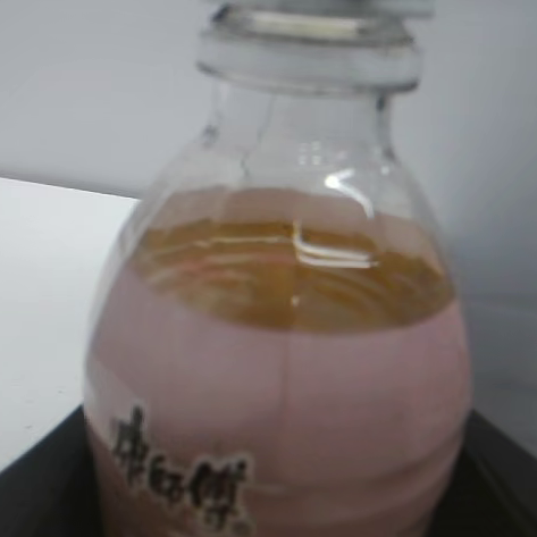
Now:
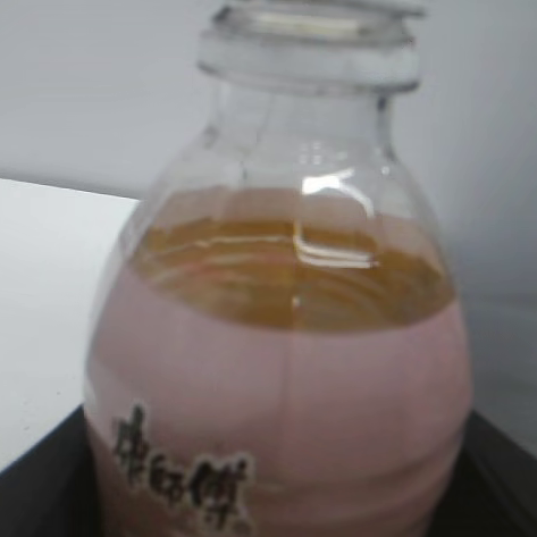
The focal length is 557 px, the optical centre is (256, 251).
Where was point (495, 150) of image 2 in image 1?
[496, 150]
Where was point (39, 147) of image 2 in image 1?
[40, 146]
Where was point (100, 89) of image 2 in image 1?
[101, 89]
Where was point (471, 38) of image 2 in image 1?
[472, 38]
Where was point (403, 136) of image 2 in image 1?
[404, 137]
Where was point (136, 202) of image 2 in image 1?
[137, 202]
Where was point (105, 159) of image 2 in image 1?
[105, 159]
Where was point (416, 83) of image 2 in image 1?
[415, 83]
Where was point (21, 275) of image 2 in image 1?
[21, 274]
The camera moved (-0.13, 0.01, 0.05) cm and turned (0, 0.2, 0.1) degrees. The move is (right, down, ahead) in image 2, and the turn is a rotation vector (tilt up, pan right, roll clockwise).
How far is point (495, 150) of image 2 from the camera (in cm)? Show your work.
Match in image 1: (496, 150)
Lens distortion: small
Without the rotation = (496, 150) rotated by (0, -0.2, -0.1) degrees = (494, 150)
Parallax in x = 494 − 495 = -1 px, too small to triangulate
Depth by eye ≈ 47.3 cm
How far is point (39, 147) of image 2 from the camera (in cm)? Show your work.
Match in image 1: (40, 146)
Lens distortion: small
Without the rotation = (40, 146) rotated by (0, -0.2, -0.1) degrees = (38, 146)
Parallax in x = 38 − 39 = -1 px, too small to triangulate
Depth by eye ≈ 61.4 cm
